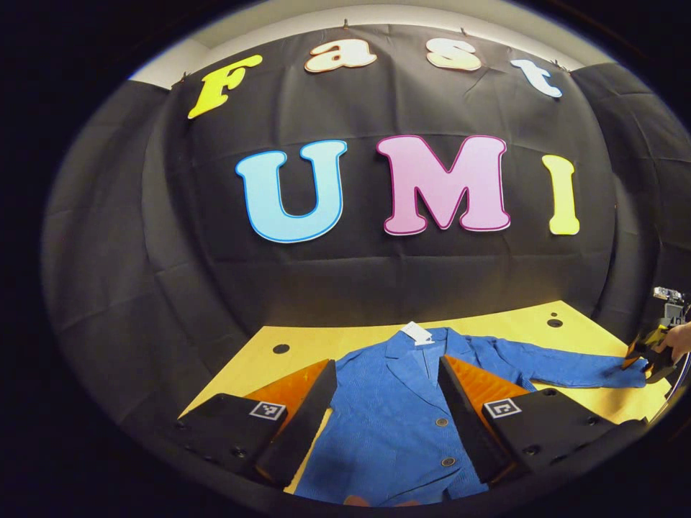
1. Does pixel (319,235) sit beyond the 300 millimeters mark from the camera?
yes
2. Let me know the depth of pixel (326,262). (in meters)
It's 0.680 meters away.
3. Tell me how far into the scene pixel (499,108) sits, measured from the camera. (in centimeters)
Close to 44.9 centimeters.
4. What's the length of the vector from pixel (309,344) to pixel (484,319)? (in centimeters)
Somewhere around 57.4 centimeters.
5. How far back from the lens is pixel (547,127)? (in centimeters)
39.4 centimeters, roughly.
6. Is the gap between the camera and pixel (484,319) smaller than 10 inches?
no
